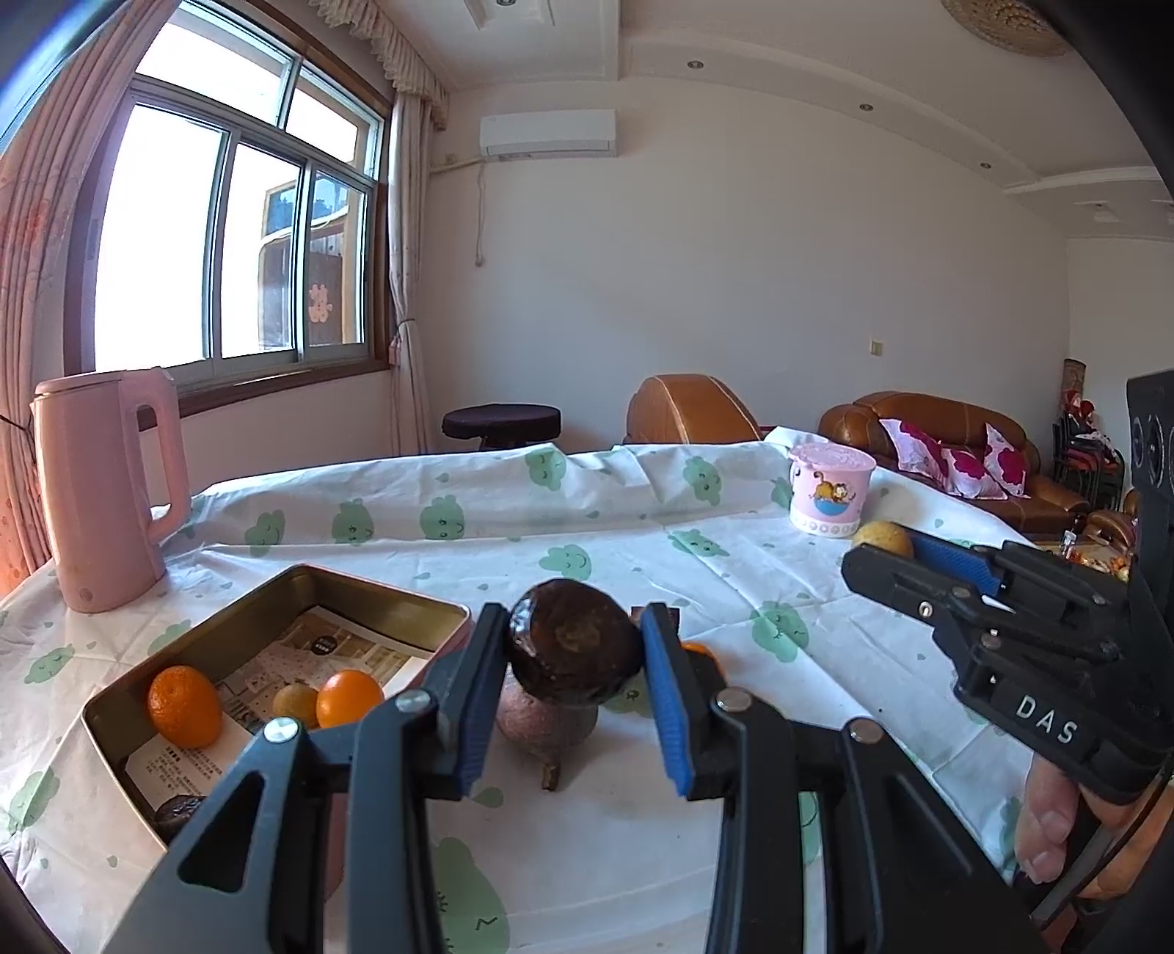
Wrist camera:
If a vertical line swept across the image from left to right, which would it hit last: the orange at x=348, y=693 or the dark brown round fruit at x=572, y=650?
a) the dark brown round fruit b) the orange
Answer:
a
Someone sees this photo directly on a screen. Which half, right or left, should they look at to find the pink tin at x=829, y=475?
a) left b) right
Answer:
b
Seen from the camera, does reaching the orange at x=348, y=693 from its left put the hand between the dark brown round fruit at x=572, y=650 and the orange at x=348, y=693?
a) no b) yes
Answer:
a
